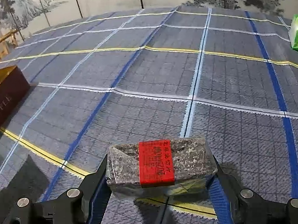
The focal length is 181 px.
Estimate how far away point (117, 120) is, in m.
0.185
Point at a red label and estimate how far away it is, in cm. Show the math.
Pixel: (158, 164)
Opposite edges: (139, 164), (172, 162)
Size in pixels = √((172 - 139)² + (164 - 162)²) = 33 px
True size ≈ 1.8 cm
Depth = focal length × true size / size in pixels = 181 × 1.8 / 33 = 9.9 cm
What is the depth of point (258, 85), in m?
0.193
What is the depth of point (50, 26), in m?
1.302
